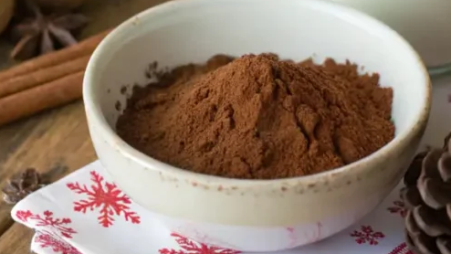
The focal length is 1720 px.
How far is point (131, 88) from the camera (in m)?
0.617
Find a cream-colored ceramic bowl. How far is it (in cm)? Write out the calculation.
Position in the image: (255, 35)
Endpoints: (84, 100), (423, 128)
Size in the image = sqrt((423 - 84)^2 + (128 - 100)^2) = 340 px
True size: about 11.7 cm
Distance from the camera = focal length * true size / size in the image = 1720 * 11.7 / 340 = 59.2 cm
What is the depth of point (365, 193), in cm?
56.4
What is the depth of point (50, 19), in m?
0.699
